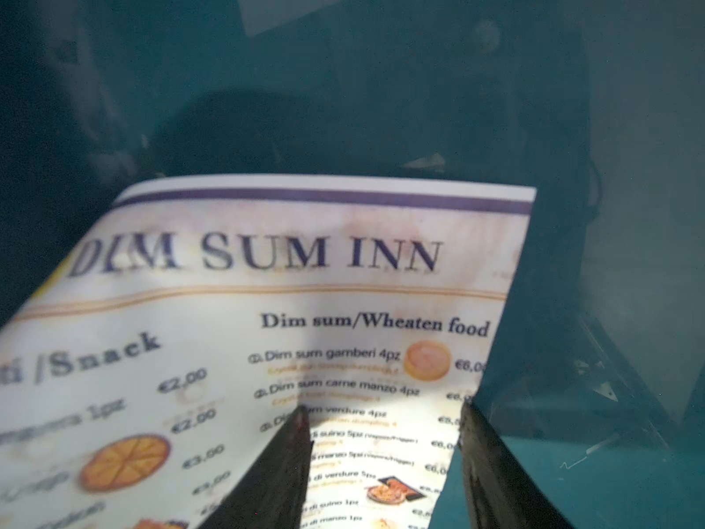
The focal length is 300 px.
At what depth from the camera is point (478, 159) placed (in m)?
0.061

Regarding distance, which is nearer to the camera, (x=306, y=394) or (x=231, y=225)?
(x=231, y=225)

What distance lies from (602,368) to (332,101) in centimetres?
9.7

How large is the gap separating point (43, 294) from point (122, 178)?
0.028m

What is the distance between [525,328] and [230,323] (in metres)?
0.083

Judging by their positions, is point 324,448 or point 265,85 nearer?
point 265,85

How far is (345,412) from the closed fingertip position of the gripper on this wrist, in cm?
1.3

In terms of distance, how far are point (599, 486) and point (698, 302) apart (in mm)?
72

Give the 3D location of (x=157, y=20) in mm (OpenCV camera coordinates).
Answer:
(-37, -43, 60)

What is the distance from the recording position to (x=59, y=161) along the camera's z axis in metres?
0.071

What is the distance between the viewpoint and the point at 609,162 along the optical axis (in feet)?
0.181

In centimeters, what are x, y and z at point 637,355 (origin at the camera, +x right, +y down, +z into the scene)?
(7.7, 2.3, 7.3)

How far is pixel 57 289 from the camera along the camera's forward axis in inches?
2.80

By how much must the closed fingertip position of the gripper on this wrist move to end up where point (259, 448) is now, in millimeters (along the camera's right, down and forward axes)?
(-40, 6, 4)

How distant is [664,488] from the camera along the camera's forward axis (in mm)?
87

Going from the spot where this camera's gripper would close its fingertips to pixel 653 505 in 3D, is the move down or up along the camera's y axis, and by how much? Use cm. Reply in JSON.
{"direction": "down", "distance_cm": 2.8}

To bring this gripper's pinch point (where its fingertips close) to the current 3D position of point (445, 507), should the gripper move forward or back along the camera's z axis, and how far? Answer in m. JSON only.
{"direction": "forward", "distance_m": 0.022}

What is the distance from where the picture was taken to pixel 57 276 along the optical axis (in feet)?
0.235

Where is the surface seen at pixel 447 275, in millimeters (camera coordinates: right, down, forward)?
(25, 3, 75)

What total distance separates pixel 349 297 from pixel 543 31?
68 millimetres

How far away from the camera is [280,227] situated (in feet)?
0.234

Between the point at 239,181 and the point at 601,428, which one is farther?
the point at 601,428

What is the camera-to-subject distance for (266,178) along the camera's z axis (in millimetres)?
66

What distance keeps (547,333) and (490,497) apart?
1.65 inches

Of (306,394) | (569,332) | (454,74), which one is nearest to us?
(454,74)

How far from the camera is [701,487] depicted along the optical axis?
0.271 ft

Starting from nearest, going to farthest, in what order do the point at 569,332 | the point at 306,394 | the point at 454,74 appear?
the point at 454,74
the point at 569,332
the point at 306,394
